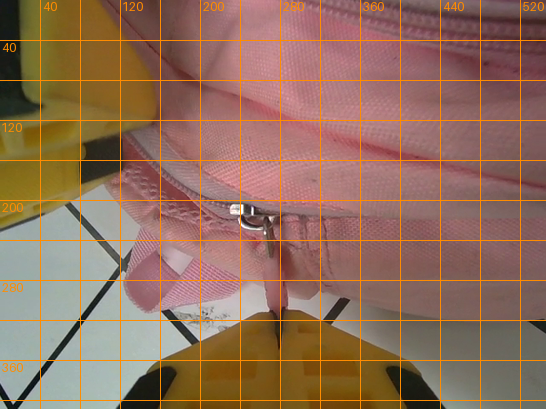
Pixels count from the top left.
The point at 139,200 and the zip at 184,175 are 0.032 meters apart.
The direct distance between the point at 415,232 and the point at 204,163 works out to 0.061 meters.
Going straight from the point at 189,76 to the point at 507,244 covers 0.103 meters.
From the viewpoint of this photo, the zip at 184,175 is 0.098 meters away.
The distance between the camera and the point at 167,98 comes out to 0.102 meters.
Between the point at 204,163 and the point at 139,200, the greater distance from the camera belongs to the point at 139,200.
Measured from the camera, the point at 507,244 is 0.089 meters away.
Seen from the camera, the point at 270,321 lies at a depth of 0.083 meters.
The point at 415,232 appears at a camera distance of 0.092 meters.
